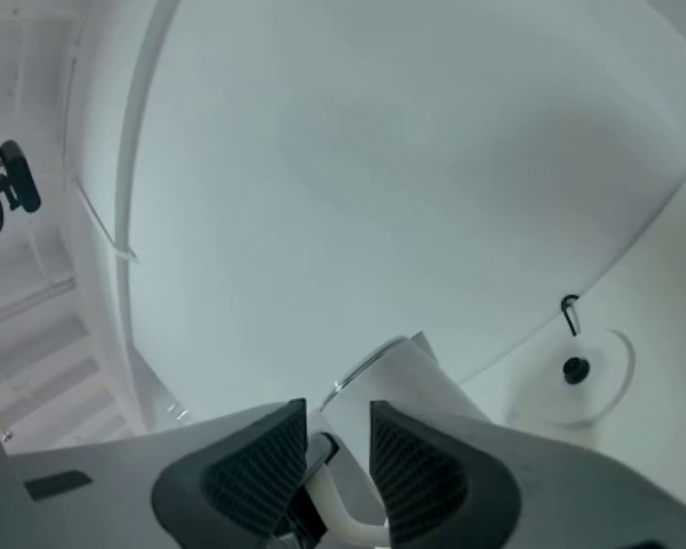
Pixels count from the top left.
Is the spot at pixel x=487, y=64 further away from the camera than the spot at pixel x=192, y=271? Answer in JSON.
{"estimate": false}
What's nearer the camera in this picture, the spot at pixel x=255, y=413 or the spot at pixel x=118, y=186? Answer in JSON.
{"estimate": "spot at pixel x=255, y=413"}
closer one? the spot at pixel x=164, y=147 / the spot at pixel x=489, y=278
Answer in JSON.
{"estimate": "spot at pixel x=489, y=278"}
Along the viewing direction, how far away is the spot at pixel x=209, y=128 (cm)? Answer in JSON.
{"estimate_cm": 55.5}
